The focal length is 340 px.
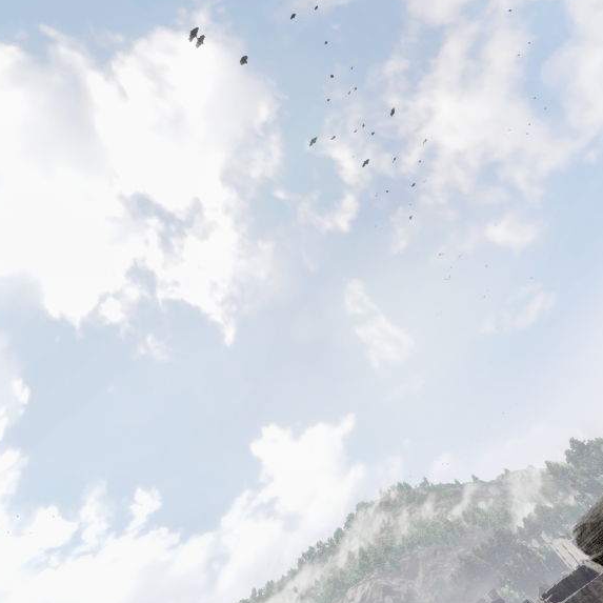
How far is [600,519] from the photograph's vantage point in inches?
128

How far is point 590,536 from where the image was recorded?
3.48 m

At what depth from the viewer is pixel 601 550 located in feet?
11.3

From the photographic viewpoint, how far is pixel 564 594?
3058 cm

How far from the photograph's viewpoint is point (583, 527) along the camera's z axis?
3.60 m

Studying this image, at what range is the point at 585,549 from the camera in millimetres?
3675

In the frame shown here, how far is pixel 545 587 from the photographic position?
6427 cm

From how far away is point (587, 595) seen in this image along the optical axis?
76.1 ft
